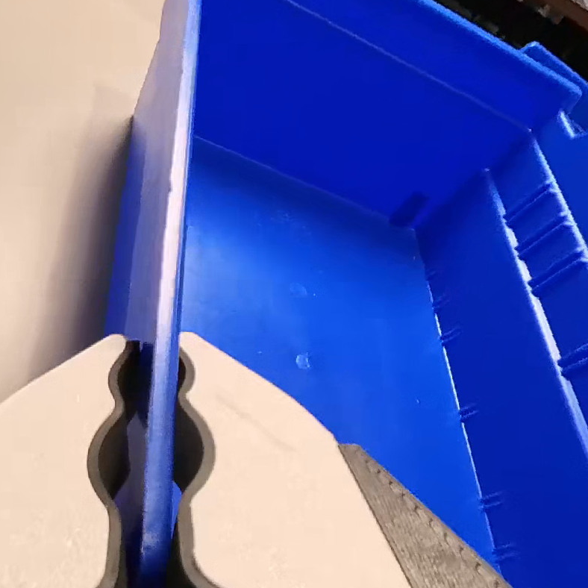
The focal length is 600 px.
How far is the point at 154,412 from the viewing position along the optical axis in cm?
10.8

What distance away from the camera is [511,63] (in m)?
0.338

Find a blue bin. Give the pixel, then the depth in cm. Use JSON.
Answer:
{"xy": [310, 287], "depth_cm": 30.8}

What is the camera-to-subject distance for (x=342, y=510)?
83 mm

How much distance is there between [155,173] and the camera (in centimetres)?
16.9

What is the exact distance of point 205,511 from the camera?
0.078 meters

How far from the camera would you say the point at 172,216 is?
134mm
